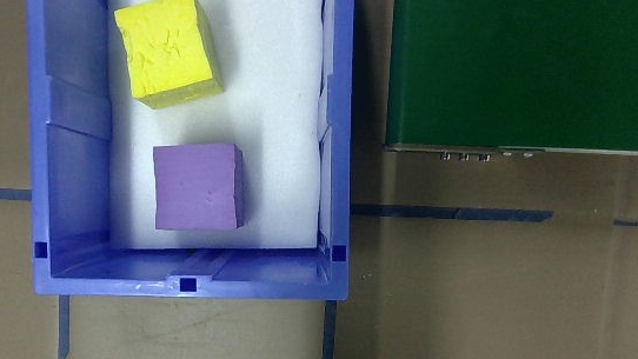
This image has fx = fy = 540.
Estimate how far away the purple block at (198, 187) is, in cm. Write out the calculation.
True size ≈ 5.9 cm
Endpoints: (197, 145), (199, 229)
Size in the image = √((199 - 197)² + (229 - 145)²) = 84 px
Depth = focal length · true size / size in the image = 540 · 5.9 / 84 = 37.9 cm
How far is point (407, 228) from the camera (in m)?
0.47
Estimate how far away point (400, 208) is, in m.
0.47
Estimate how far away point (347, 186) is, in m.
0.34
